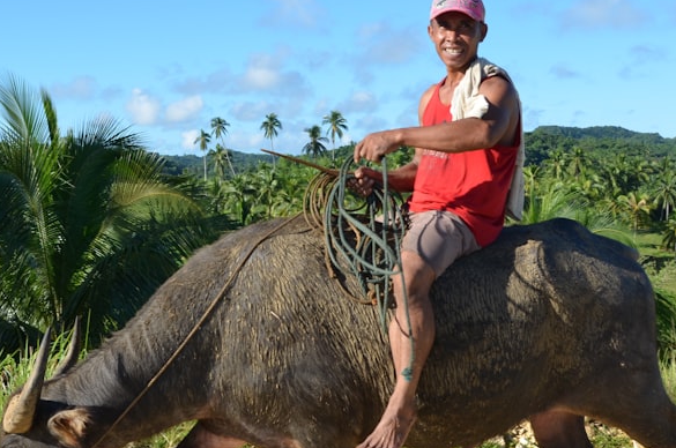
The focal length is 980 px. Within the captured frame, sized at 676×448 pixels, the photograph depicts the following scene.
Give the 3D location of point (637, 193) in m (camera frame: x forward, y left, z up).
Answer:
(73.04, -21.48, 2.19)

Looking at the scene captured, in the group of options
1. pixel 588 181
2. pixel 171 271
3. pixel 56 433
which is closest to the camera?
pixel 56 433

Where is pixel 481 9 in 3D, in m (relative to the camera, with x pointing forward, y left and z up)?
(4.35, -0.62, 0.93)

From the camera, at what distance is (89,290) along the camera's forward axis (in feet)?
39.8

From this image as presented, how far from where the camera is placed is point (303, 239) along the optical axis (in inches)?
177

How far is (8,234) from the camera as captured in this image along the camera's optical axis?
12.3 m

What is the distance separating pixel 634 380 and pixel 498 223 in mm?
958

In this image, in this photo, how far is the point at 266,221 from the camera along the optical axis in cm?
472

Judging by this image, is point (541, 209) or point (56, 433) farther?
point (541, 209)

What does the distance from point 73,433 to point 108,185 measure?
28.9 ft

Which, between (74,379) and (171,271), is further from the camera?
(171,271)

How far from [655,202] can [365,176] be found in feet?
228

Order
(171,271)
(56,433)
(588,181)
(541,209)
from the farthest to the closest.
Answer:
(588,181)
(541,209)
(171,271)
(56,433)

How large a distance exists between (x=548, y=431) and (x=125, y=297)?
7759mm

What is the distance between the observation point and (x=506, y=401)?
4398 millimetres

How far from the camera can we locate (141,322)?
4.37 metres

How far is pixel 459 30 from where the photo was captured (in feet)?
14.3

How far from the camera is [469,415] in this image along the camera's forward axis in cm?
438

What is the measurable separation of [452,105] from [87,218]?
892cm

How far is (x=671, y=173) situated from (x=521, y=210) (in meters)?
75.4

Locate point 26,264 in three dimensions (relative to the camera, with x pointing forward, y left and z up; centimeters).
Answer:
(1244, 405, -53)

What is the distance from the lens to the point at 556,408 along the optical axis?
15.1 feet

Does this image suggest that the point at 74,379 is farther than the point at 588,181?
No
